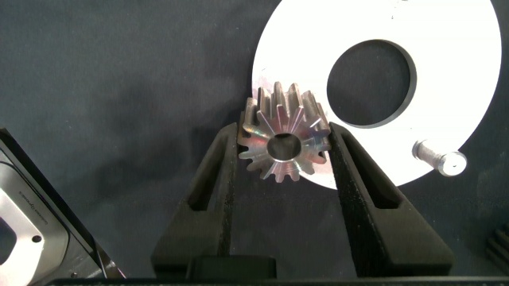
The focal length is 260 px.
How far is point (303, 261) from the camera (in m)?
0.199
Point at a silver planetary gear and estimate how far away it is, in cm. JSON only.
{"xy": [285, 130], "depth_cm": 11.0}
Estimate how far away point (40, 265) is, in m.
0.265
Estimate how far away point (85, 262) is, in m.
0.290
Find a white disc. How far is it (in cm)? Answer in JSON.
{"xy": [442, 32], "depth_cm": 13.6}
